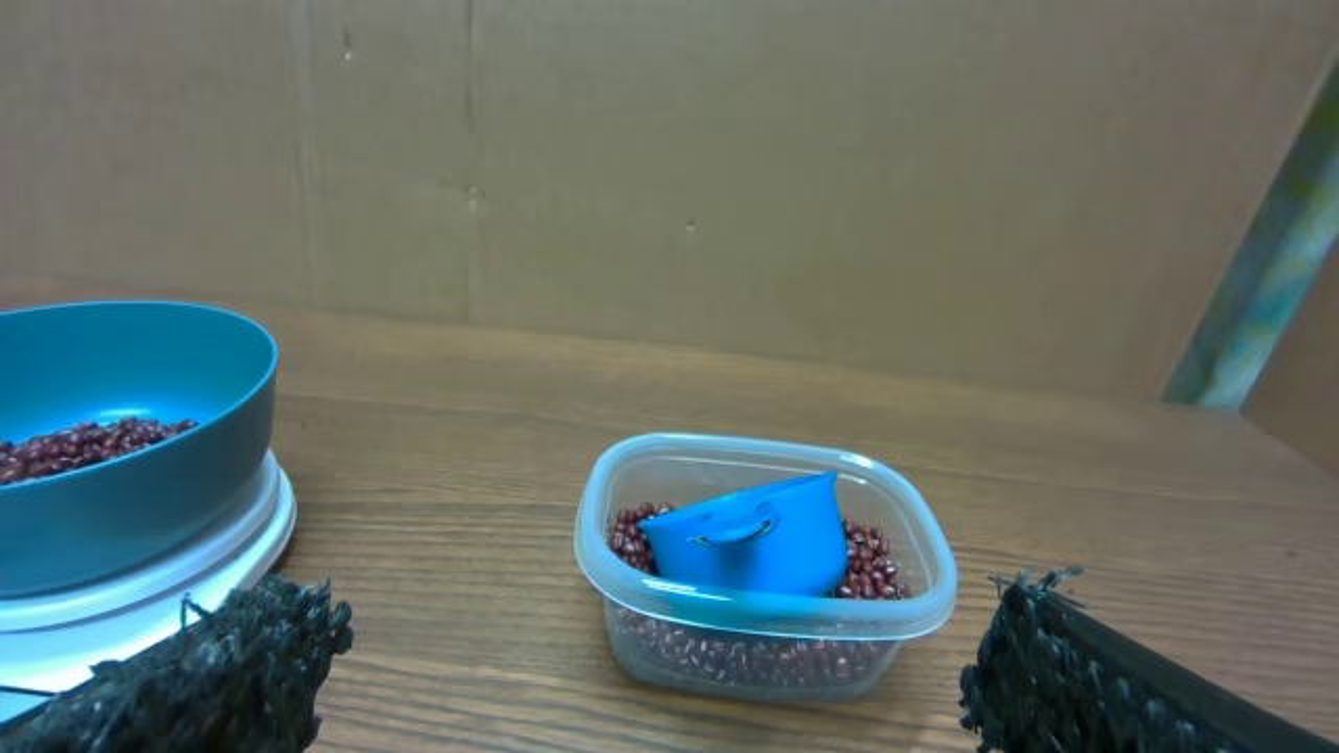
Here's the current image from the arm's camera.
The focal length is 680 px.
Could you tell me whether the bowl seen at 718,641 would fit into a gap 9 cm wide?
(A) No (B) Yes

A

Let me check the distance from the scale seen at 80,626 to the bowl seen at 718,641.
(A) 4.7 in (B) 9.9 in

B

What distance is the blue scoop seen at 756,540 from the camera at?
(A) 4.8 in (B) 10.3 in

B

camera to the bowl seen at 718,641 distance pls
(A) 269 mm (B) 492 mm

A

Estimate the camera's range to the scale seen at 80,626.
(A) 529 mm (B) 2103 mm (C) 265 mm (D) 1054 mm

C

